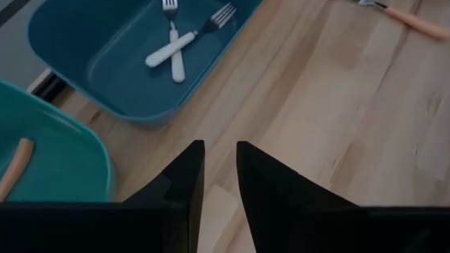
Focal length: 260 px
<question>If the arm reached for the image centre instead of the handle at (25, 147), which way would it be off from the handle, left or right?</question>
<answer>right</answer>
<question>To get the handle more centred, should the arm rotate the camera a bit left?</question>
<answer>yes</answer>
